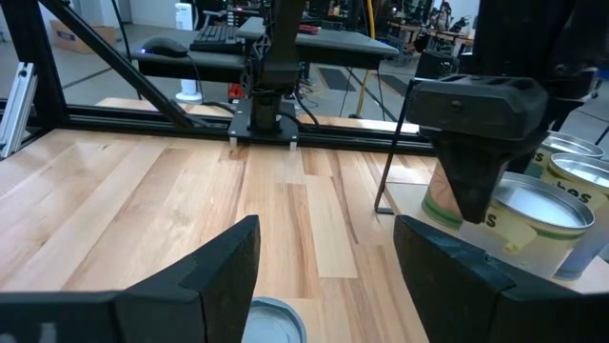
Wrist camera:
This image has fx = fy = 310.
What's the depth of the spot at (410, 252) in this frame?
~9.3 centimetres.
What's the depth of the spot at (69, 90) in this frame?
~267.2 centimetres.
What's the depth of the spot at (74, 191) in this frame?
~38.5 centimetres.
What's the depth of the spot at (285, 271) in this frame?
~31.8 centimetres.
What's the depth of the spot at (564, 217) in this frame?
~20.9 centimetres.
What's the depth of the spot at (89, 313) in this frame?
~3.5 centimetres.
